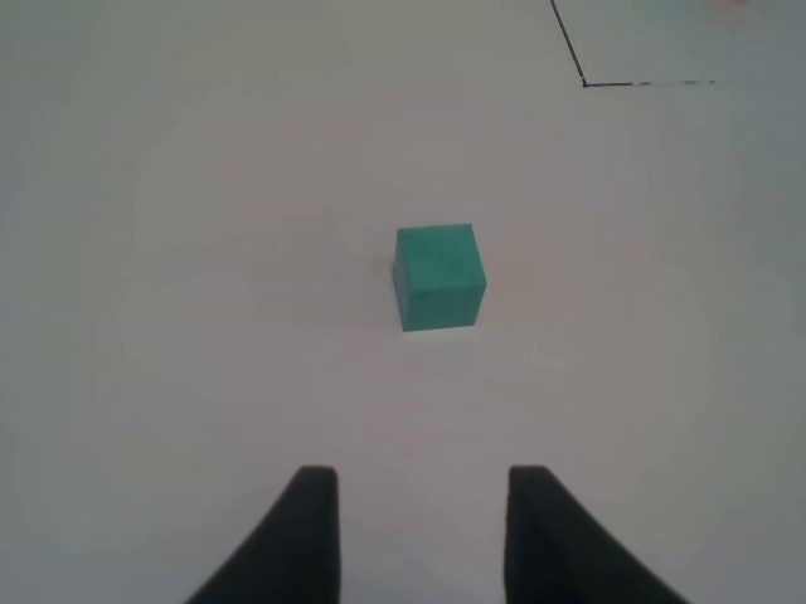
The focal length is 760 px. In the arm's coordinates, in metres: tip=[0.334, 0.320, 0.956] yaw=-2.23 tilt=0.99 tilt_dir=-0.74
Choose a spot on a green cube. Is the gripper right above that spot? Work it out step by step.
Green cube: at (440, 278)
Where the gripper would land: below the picture
Offset right in the picture ≈ 0.033 m
Offset up in the picture ≈ 0.173 m
Picture right, in the arm's axes = (cos(yaw), sin(yaw)) = (cos(-2.23), sin(-2.23)) = (-0.612, -0.790)
Picture up, in the arm's axes = (-sin(yaw), cos(yaw)) = (0.790, -0.612)
Move = offset right × picture right + offset up × picture up = 0.033 × (-0.612, -0.790) + 0.173 × (0.790, -0.612) = (0.116, -0.132) m
Target = tip + move = (0.334, 0.320) + (0.116, -0.132) = (0.450, 0.188) m
Length of the move = √(0.116² + (-0.132)²) = 0.176 m
Lined up (within 0.02 m)? 0.176 ≥ 0.02, so no
